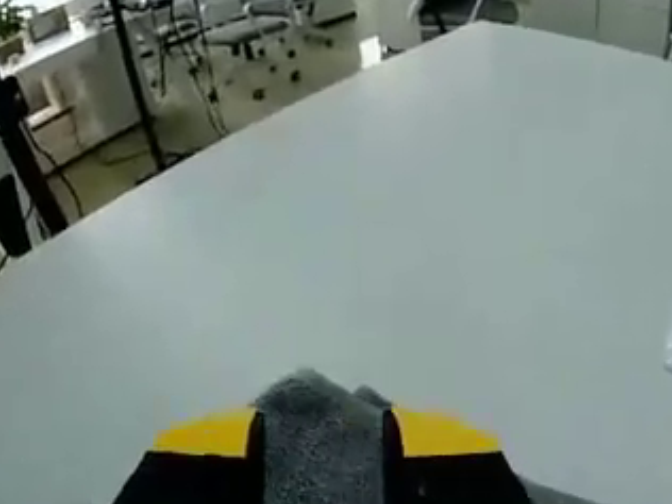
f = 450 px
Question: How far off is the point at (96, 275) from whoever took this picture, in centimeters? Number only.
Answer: 32.1

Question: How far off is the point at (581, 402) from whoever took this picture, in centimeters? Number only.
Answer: 19.8

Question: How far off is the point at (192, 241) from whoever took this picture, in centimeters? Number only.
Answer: 34.1

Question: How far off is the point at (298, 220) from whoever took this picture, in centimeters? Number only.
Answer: 34.4

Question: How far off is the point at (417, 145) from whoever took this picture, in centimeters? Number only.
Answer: 41.0

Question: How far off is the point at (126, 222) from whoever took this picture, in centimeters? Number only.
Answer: 37.4

